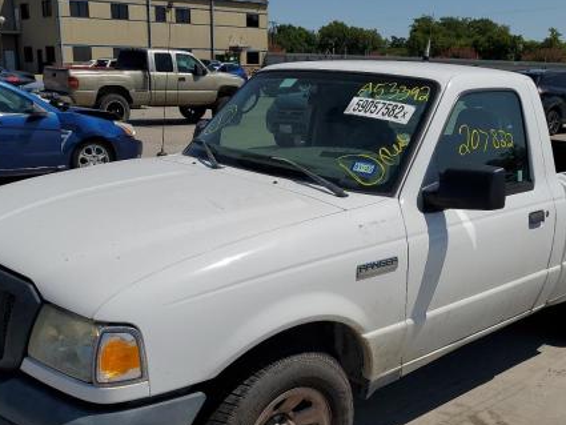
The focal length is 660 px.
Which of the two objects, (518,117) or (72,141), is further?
(72,141)

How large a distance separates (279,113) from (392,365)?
1.54 metres

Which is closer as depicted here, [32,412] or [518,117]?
[32,412]

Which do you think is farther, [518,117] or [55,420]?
[518,117]

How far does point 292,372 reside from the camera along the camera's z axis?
2.53 metres

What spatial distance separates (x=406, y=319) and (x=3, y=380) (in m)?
1.71

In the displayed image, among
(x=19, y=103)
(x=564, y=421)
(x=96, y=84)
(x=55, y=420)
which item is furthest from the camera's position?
(x=96, y=84)

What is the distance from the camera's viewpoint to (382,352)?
2961mm

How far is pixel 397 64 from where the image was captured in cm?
368

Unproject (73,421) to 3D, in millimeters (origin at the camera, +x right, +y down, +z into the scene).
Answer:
(-668, 669, 2093)

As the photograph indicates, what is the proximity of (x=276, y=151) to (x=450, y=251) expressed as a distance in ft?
3.46

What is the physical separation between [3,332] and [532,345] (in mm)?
3794

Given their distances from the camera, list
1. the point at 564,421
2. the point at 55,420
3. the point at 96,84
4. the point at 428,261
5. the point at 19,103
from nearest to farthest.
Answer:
the point at 55,420
the point at 428,261
the point at 564,421
the point at 19,103
the point at 96,84

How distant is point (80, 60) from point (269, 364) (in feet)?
202

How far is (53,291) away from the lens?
2226 millimetres

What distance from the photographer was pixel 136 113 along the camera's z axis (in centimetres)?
2301

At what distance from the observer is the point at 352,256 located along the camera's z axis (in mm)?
2685

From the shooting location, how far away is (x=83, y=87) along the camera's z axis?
1714 cm

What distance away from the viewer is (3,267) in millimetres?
2406

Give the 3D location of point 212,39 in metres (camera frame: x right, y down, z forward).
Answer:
(-7.15, -17.58, 67.83)

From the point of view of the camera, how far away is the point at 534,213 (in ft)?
11.8

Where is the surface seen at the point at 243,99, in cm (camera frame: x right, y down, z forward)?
(-24, -69, 404)

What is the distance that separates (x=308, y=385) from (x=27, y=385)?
106cm
